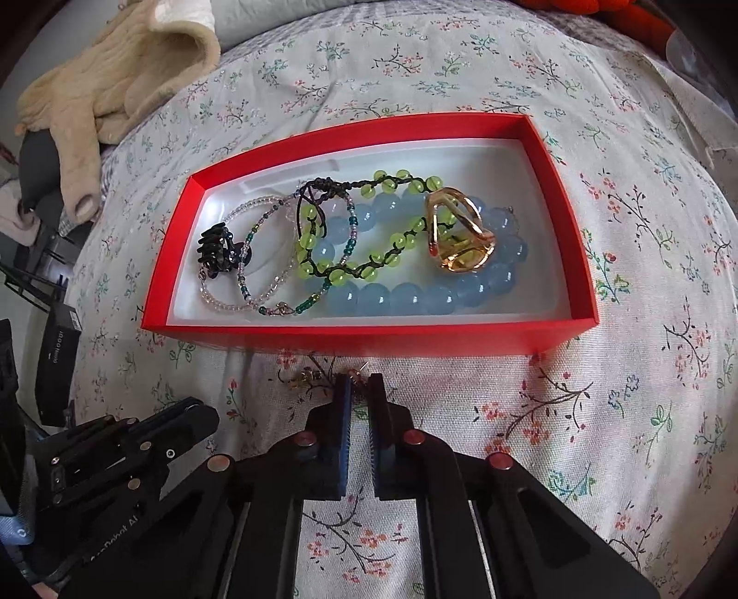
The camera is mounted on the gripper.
### Does the surface at x=195, y=386 appear closer to the camera than the surface at x=380, y=528 in this picture?
no

### Camera distance of the surface at x=324, y=357? (Unit: centimetres) Roughly is fine. Leave out the unit.
14

### how far away is the surface at x=595, y=329 from the camera in this shot
(Unit: centimetres) Roughly is fine. Leave out the unit.
10

### What's the length of the vector from the surface at x=590, y=439 to the surface at x=380, y=528? (Unit: centimetres) Roughly is fine. Leave out the unit.
11

### In the actual world, the surface at x=324, y=357 is how far from the surface at x=195, y=386? (Unit: centimetres) Roughly is fine. Leave out the unit.
10

### Roughly how far is the surface at x=529, y=156 from the surface at x=595, y=329 in the actual scene? (Unit: centimetres) Roughly is fine. Leave out the unit.
8

